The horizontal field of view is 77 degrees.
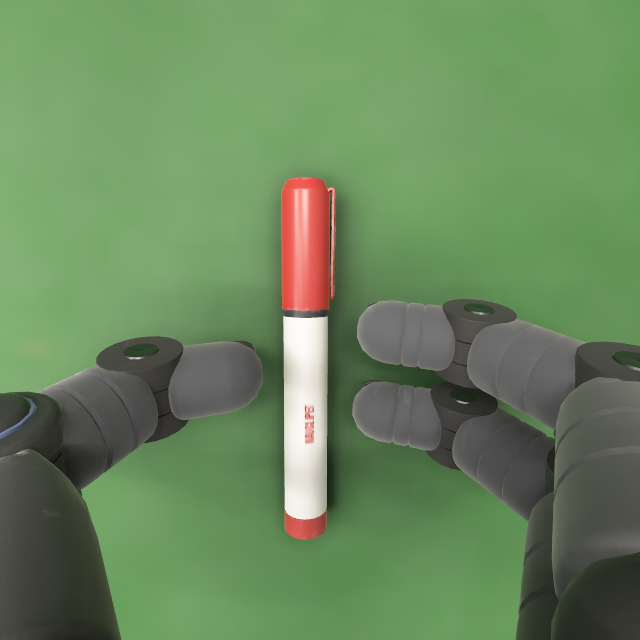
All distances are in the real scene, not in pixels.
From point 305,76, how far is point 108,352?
122mm

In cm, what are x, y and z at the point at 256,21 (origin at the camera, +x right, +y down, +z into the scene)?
(-2.4, -11.1, 14.8)

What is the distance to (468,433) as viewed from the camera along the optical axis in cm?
11.9

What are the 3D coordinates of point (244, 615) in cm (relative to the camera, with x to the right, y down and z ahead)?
(-3.3, 12.9, 17.4)

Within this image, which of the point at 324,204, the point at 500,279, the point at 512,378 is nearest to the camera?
the point at 512,378

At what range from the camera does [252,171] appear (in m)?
0.154

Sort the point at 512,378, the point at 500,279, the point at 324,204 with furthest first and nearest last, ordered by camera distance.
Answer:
the point at 500,279
the point at 324,204
the point at 512,378

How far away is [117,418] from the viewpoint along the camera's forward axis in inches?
3.92

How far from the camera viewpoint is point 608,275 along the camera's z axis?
166mm

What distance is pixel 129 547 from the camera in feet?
0.550

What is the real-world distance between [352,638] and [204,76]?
24.2 centimetres

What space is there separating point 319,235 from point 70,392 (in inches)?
3.51

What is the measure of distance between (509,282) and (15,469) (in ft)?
0.549

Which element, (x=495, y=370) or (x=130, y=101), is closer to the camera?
(x=495, y=370)

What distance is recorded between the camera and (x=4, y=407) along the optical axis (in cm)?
8.3

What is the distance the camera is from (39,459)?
7.6 cm

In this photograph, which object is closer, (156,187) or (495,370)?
(495,370)

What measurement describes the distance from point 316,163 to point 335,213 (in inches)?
0.96

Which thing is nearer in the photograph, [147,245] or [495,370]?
[495,370]

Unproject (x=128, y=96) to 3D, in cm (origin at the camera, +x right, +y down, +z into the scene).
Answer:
(-7.2, -8.4, 14.9)

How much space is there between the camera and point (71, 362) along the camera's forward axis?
15.8 centimetres

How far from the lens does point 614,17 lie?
6.11 inches

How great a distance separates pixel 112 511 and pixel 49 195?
5.07 inches
